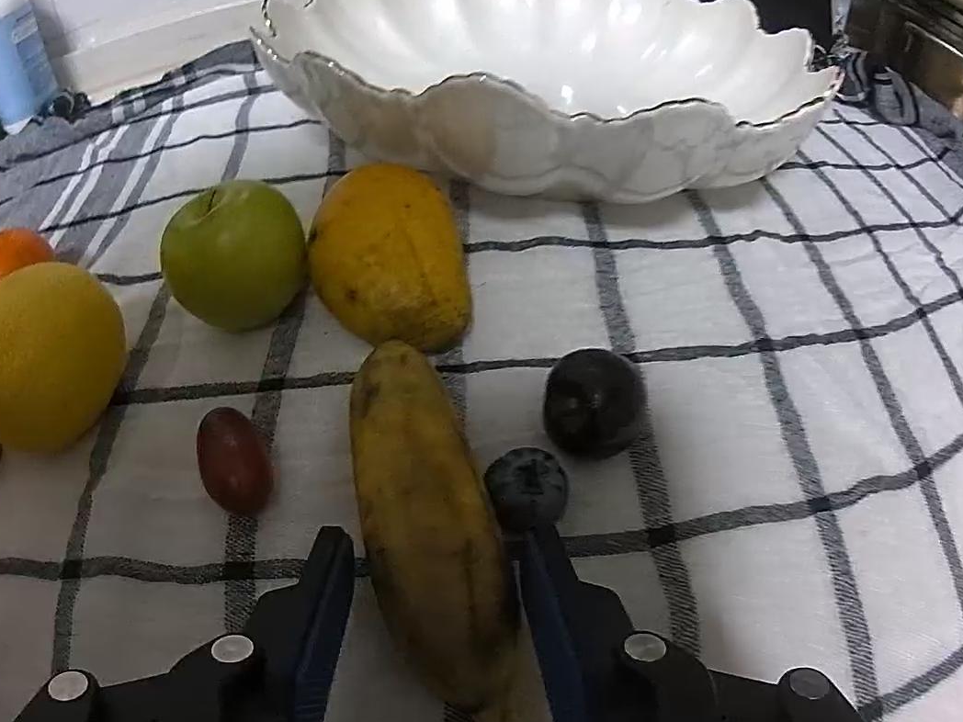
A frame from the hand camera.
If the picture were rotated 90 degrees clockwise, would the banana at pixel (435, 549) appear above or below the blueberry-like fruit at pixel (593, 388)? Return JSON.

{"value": "above"}

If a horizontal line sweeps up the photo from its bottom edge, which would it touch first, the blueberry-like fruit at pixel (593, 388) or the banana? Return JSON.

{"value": "the banana"}

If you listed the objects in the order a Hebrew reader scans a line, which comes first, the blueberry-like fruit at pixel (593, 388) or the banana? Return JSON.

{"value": "the blueberry-like fruit"}

